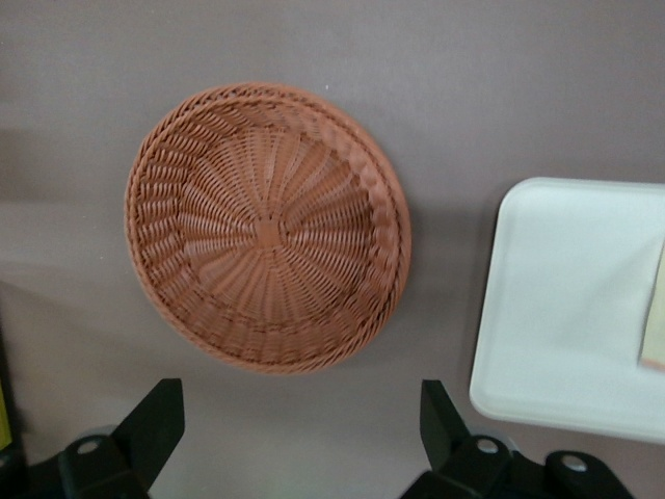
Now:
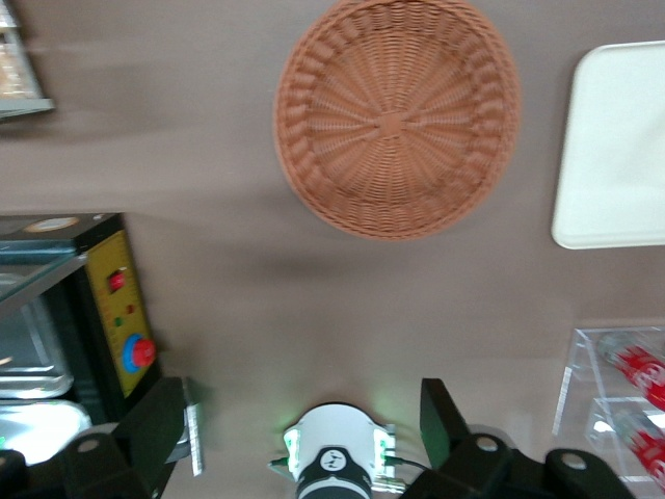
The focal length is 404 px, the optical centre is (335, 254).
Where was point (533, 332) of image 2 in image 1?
out of view
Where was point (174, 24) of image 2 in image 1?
[47, 94]
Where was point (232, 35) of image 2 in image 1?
[106, 113]
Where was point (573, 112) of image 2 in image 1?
[498, 251]
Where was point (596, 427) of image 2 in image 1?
out of view
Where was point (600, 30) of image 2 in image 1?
[532, 159]
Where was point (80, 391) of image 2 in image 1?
out of view
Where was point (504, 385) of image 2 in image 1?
out of view
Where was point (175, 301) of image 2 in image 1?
[41, 383]
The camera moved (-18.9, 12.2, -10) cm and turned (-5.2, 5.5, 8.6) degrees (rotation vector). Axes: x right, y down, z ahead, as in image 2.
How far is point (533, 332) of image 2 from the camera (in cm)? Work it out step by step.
In image 1: out of view, so can't triangulate
Depth by eye ≈ 65.1 cm
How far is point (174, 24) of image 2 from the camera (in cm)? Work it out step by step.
In image 1: (47, 94)
Lens distortion: small
With the camera's turn undone = (47, 94) rotated by (5.2, -5.5, -8.6) degrees = (-56, 89)
Disparity in x = -56 − 174 = -230 px
Pixels from centre = -56 − 335 = -391 px
Depth = (focal length × move right − pixels from centre × move ahead) / disparity = (404 × (-18.9) − (-391) × (-10)) / (-230) = (-7635.6 − 3910) / (-230) = -11545.6 / (-230) = 50.2 cm
